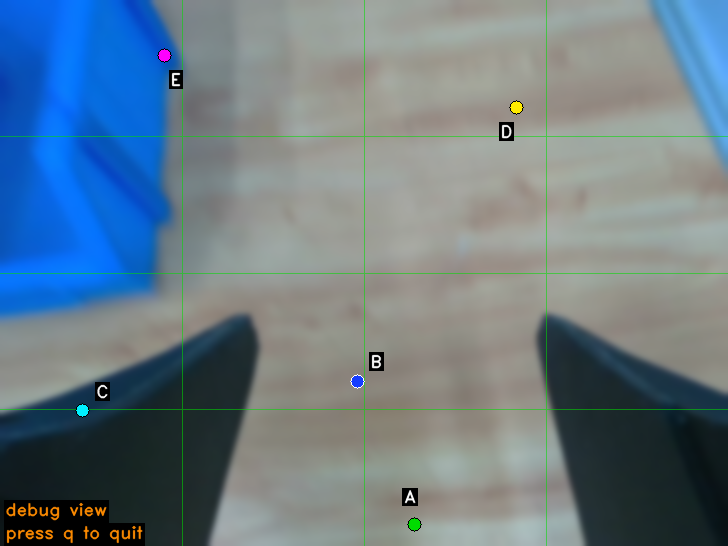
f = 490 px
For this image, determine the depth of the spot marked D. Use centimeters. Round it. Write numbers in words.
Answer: thirty-three centimetres
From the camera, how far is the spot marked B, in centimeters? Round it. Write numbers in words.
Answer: twenty-eight centimetres
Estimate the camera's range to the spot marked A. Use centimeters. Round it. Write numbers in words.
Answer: twenty-five centimetres
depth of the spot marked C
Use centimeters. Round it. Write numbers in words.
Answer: eight centimetres
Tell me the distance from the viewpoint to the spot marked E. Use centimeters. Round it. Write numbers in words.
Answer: thirty-six centimetres
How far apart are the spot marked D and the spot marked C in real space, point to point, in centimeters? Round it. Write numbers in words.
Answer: thirty-three centimetres
